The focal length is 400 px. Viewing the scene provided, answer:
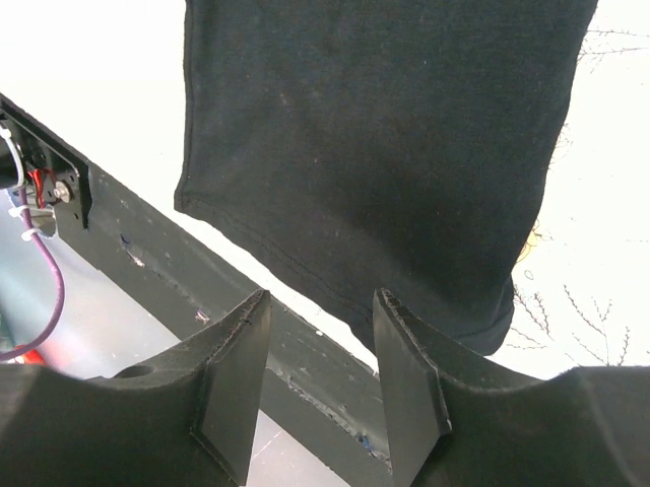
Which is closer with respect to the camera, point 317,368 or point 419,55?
point 419,55

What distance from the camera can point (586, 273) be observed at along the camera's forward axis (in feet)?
0.501

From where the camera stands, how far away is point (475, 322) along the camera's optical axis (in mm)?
181

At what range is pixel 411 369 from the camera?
0.084m

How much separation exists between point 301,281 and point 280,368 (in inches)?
3.38

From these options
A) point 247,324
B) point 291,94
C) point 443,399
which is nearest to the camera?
point 443,399

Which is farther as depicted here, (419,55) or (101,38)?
(101,38)

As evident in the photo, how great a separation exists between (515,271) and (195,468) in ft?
0.475

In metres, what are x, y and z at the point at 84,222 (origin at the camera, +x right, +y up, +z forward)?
(-0.218, 0.023, 0.358)

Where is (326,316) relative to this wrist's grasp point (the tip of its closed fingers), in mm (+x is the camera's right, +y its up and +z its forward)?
(2, -22, 91)

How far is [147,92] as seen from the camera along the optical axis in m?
0.244

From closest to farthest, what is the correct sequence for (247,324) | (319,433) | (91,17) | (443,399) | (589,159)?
(443,399) < (247,324) < (589,159) < (91,17) < (319,433)

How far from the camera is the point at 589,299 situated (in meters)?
0.156

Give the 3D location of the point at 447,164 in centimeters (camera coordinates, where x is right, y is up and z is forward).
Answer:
(5.0, 3.4, 16.2)

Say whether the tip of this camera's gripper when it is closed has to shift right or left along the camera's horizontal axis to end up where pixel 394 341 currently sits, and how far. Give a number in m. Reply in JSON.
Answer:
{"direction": "right", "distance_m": 0.020}

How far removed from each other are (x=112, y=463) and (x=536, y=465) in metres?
0.048

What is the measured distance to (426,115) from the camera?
15.9 cm

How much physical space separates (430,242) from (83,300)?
1.371ft

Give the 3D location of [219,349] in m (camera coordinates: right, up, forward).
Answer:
(-0.023, -0.023, 0.089)

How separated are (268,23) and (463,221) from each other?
0.125 metres

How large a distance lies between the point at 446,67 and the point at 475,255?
3.00 inches

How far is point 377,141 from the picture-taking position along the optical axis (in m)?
0.176

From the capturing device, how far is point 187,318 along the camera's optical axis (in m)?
0.330

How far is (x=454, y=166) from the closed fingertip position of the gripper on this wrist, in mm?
75

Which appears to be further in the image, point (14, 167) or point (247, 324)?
point (14, 167)

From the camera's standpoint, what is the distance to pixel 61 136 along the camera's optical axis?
0.322 metres

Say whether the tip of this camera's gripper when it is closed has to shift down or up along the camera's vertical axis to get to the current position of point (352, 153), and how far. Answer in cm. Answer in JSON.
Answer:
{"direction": "up", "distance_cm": 6.3}
